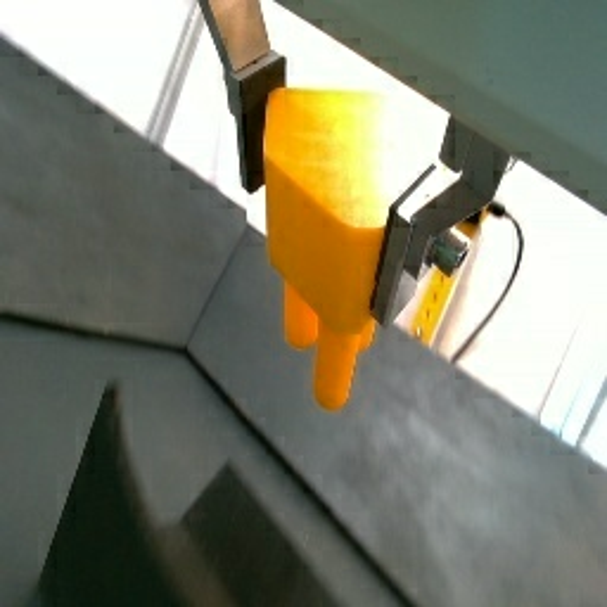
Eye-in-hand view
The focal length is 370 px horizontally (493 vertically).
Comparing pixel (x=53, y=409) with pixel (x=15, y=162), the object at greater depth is pixel (x=15, y=162).
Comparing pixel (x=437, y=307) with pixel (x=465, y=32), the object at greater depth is pixel (x=437, y=307).
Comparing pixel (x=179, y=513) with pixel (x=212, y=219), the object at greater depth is pixel (x=212, y=219).
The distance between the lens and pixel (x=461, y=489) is 13.3 inches.
